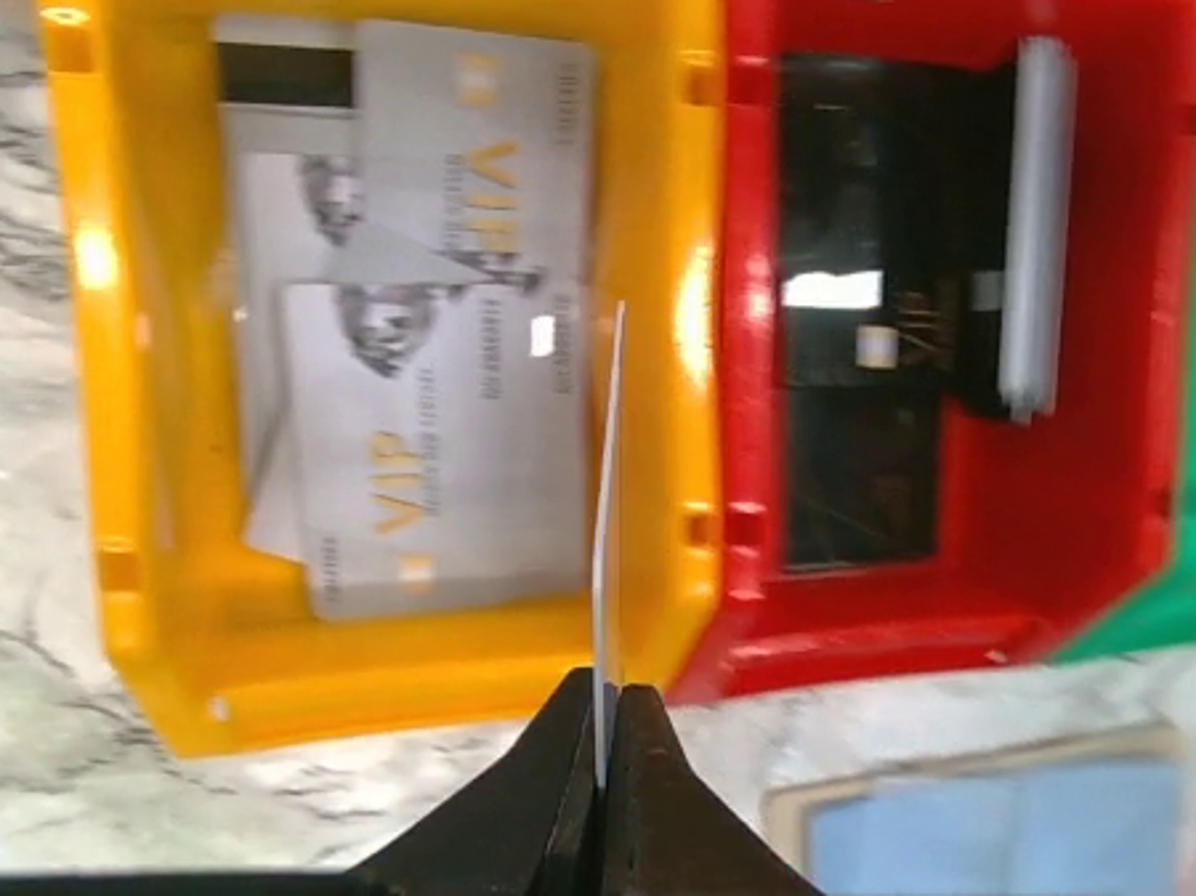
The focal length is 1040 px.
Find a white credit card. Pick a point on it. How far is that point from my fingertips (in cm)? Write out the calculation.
Where the fingertips would meet: at (605, 710), depth ≈ 14.9 cm
White credit card: at (434, 392), depth ≈ 26.0 cm
Forward = object depth - fingertip depth = 26.0 - 14.9 = 11.1 cm
Right of the fingertips ≈ -4.8 cm
Down from the fingertips ≈ -6.5 cm
Straight-line distance = √(forward² + right² + down²) = √(11.1² + (-4.8)² + (-6.5)²) = 13.7 cm
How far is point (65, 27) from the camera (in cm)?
17.0
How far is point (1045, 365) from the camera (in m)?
0.264
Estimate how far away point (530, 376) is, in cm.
26.6
